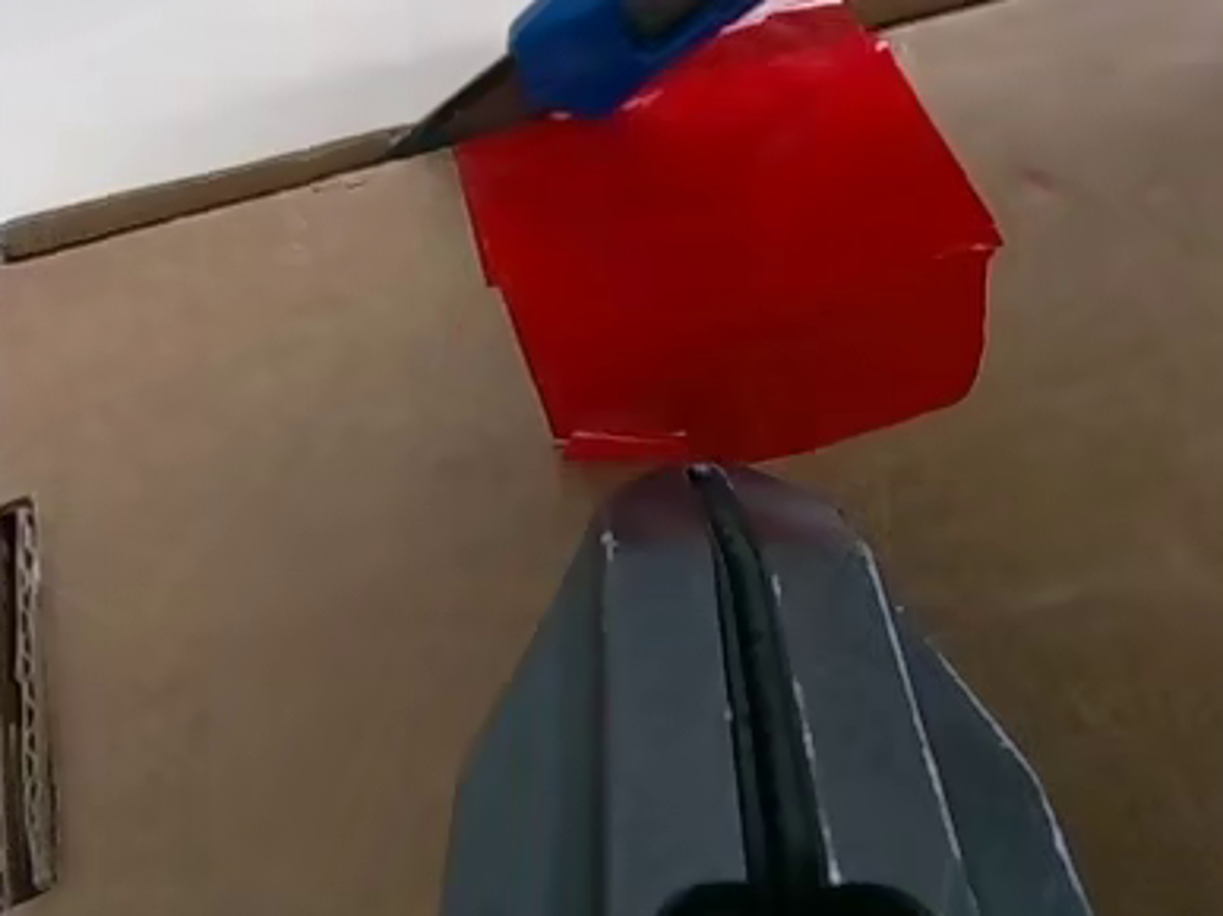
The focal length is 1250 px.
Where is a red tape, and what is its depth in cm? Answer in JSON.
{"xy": [734, 263], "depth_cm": 11.8}
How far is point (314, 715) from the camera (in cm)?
10.2
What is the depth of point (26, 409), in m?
0.12
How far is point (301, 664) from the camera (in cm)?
10.5
